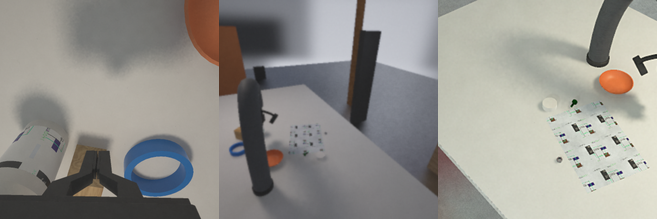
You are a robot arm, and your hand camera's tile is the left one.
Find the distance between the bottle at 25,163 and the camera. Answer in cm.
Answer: 16.0
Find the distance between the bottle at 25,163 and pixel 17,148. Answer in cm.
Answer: 2.6
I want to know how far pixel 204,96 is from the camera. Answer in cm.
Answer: 19.9
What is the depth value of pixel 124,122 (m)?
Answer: 0.222
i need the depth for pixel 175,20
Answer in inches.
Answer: 6.4
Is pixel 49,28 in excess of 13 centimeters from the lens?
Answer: Yes
